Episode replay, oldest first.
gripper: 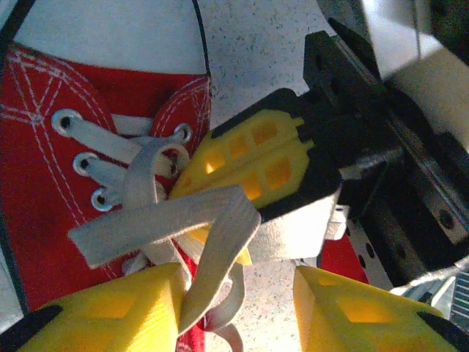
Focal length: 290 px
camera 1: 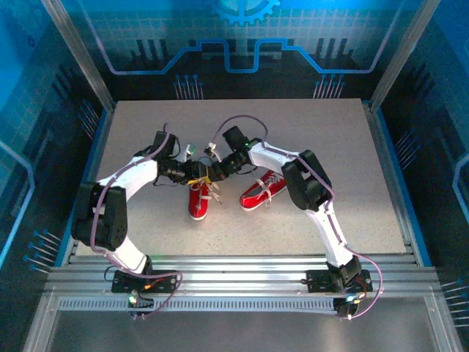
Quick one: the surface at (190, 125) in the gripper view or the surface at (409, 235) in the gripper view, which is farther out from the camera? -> Probably the surface at (190, 125) in the gripper view.
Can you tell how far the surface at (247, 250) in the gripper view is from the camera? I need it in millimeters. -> Looks like 108 millimetres.
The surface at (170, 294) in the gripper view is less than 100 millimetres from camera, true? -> Yes.
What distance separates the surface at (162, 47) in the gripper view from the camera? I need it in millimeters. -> Looks like 105 millimetres.
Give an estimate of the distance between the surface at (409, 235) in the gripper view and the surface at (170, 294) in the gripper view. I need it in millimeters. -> Somewhere around 77 millimetres.
